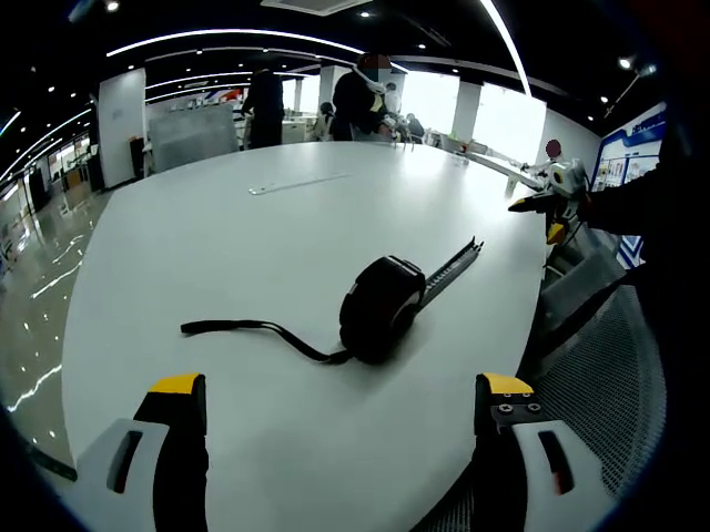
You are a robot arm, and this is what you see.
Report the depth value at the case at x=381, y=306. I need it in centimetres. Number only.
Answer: 18
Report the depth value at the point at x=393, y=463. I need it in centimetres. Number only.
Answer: 13
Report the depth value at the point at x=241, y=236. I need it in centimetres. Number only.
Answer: 35
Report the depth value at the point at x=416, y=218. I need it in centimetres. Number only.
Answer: 48
